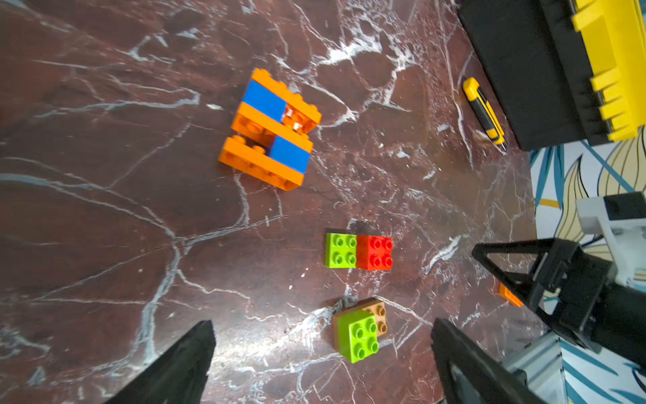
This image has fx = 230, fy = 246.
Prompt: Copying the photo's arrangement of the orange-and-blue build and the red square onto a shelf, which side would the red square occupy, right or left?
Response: right

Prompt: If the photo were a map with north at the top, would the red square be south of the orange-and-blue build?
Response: yes

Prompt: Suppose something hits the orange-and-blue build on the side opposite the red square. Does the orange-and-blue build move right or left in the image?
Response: right

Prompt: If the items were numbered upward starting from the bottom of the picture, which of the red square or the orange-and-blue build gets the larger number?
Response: the orange-and-blue build

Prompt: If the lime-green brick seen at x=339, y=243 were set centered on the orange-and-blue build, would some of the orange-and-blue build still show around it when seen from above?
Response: yes

